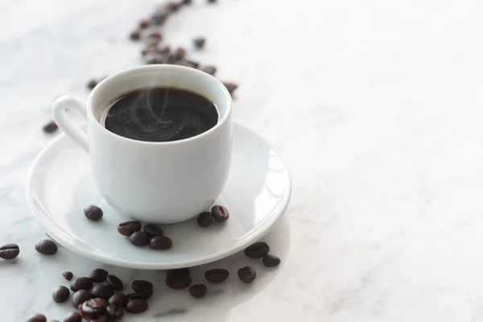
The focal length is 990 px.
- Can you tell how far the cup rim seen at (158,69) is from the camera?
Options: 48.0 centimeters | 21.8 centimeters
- 48.0 centimeters
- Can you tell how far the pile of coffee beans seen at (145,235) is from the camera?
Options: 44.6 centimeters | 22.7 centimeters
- 44.6 centimeters
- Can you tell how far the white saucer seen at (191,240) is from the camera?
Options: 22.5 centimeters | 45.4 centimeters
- 45.4 centimeters
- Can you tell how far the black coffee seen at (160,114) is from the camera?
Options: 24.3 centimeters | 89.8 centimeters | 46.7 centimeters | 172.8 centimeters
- 46.7 centimeters
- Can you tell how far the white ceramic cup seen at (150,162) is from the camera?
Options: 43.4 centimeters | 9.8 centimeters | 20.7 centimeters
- 43.4 centimeters
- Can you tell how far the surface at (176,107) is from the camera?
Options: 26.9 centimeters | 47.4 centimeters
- 47.4 centimeters
